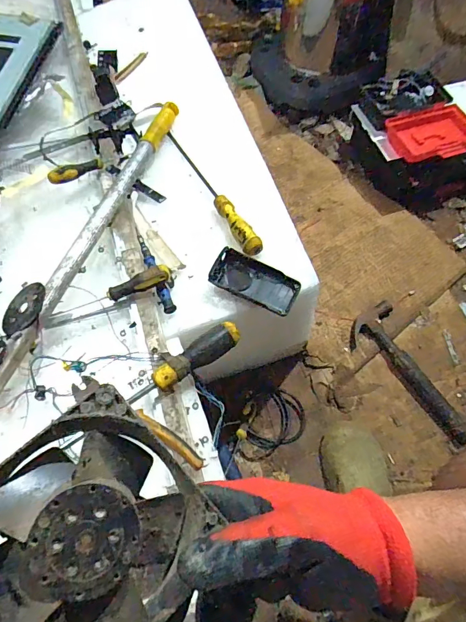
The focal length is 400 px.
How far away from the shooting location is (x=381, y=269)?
2.990ft

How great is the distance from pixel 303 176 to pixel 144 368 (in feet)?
2.579

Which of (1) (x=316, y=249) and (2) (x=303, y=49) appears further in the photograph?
(2) (x=303, y=49)

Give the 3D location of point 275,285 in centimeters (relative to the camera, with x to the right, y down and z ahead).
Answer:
(5.8, -3.5, 54.3)

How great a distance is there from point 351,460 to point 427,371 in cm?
27.3

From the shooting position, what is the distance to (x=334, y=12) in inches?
41.90

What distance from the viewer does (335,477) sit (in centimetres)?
68.1

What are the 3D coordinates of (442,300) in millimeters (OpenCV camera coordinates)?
(468, -23, 888)

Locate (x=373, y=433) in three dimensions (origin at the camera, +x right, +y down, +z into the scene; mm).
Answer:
(270, 235, 768)

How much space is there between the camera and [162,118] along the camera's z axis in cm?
65.2

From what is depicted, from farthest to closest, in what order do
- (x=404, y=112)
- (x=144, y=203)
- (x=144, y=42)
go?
(x=404, y=112) → (x=144, y=42) → (x=144, y=203)

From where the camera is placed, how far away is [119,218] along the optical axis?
1.942 feet

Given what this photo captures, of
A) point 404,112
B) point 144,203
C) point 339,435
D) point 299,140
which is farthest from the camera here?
point 299,140

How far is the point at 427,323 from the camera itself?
0.866 meters

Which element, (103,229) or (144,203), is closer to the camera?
(103,229)

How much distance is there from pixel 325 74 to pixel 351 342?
2.677 feet

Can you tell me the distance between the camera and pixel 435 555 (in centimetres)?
23.0

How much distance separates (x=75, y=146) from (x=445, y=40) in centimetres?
96.8

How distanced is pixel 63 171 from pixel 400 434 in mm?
751

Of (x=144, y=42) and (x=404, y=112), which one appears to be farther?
(x=404, y=112)

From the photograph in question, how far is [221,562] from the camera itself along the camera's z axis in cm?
20.4

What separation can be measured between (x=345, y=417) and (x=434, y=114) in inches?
28.33

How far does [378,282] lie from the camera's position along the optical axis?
89.9 cm
